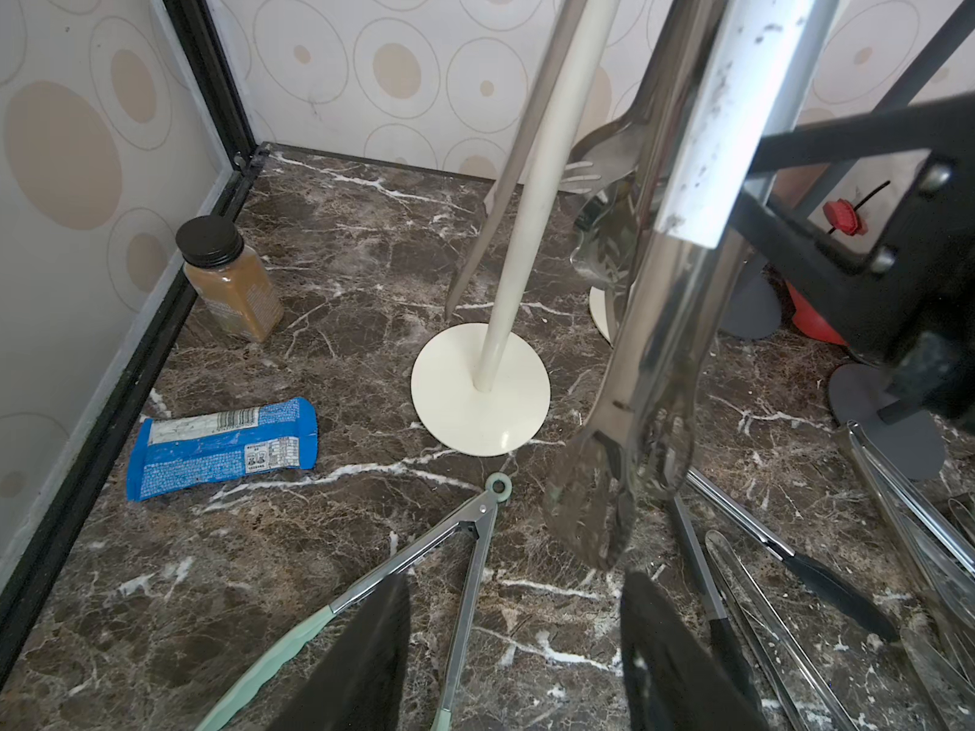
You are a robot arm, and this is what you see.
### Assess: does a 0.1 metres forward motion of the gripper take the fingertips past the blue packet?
No.

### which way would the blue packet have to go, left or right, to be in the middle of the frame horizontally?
right

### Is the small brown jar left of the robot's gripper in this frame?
Yes.

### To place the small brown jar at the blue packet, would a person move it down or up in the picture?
down

